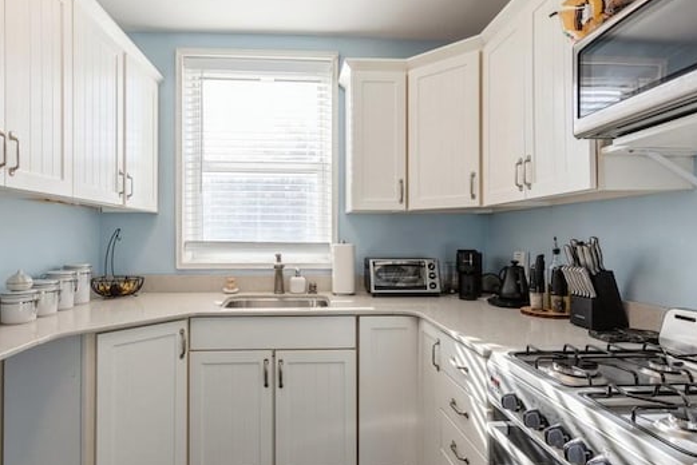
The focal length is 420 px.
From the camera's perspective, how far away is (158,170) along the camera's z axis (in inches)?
102

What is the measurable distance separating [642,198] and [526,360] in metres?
0.85

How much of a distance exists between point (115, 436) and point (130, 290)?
0.89m

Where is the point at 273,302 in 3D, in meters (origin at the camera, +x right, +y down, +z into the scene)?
(-0.47, 0.43, 2.54)

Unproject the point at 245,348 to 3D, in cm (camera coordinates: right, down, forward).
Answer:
(-51, 57, 200)

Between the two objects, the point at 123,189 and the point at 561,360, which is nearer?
the point at 561,360

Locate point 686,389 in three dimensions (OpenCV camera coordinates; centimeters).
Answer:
(75, 35, 99)

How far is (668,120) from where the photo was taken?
3.61 ft

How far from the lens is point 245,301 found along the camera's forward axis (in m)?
2.49

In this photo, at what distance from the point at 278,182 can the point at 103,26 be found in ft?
4.17

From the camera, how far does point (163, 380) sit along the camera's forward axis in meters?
1.84

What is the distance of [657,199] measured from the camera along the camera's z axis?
1.58m

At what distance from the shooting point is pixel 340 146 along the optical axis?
2.76 m

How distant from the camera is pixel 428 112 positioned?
238cm

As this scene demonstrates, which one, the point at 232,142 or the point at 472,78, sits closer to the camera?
the point at 472,78

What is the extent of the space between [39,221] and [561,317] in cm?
248

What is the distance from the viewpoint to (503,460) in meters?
1.27

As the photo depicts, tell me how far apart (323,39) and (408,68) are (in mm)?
662

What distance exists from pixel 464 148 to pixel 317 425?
1613 mm

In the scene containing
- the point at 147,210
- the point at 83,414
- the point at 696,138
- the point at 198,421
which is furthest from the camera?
the point at 147,210

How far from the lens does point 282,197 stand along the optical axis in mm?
2728

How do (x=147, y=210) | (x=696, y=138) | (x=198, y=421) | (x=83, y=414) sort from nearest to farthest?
(x=696, y=138)
(x=83, y=414)
(x=198, y=421)
(x=147, y=210)

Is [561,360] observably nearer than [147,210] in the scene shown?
Yes
